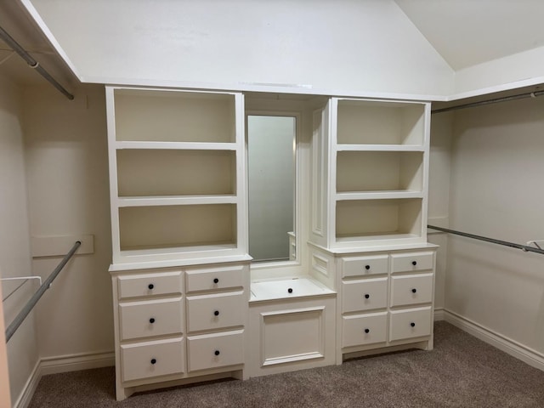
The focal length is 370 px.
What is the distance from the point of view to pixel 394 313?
279 centimetres

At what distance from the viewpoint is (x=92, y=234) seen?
8.58 ft

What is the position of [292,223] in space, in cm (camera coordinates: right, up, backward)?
(17, -16, -304)

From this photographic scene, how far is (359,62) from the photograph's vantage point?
3.00 m

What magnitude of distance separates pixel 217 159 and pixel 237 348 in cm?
134

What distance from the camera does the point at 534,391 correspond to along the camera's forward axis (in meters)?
2.39

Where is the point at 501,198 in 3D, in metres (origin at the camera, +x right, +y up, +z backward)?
(1.80, 0.04, -2.91)

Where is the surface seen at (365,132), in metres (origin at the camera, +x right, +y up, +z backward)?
(0.77, 0.60, -3.08)

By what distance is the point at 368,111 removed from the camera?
3064mm

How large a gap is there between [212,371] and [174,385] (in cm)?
27

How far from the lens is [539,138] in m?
2.62

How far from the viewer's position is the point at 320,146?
282 centimetres

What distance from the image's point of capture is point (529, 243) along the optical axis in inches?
99.4

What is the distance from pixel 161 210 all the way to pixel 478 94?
2355 mm

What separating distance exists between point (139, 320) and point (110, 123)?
122 centimetres

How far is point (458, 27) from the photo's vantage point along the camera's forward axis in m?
2.81

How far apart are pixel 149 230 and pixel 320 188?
1295mm

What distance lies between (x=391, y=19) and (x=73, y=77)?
2427mm
